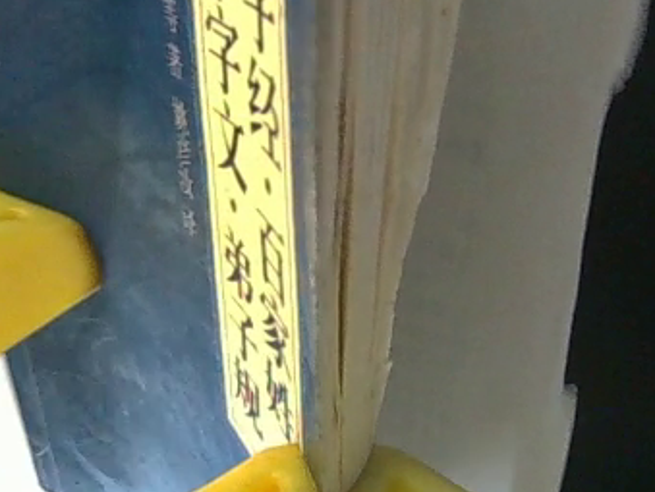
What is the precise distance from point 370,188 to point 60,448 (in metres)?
0.146

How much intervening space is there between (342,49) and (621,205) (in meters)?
0.183

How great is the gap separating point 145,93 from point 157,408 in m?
0.068

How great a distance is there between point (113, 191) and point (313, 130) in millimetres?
71

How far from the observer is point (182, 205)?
120 mm

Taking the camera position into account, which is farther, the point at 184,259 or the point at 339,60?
the point at 184,259

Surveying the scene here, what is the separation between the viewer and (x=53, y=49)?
4.84 inches

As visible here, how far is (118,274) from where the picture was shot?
0.142m

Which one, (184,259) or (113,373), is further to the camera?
(113,373)

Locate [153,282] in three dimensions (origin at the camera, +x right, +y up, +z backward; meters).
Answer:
(-0.031, -0.006, -0.136)

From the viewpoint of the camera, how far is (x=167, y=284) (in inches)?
5.23

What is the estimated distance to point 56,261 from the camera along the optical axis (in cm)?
14.4

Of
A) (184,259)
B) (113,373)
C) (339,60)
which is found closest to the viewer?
(339,60)

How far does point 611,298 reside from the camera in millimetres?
229

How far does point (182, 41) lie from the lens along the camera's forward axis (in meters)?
0.102

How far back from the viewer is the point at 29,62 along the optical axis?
12.8 centimetres

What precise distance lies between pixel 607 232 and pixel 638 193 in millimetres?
15

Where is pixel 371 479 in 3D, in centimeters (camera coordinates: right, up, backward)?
(0.5, -2.5, -8.4)

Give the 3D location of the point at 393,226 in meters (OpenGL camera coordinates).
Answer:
(0.007, 0.002, -0.080)

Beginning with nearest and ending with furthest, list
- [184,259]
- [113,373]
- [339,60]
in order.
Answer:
[339,60], [184,259], [113,373]

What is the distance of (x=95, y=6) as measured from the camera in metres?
0.112

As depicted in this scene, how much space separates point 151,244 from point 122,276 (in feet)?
0.049
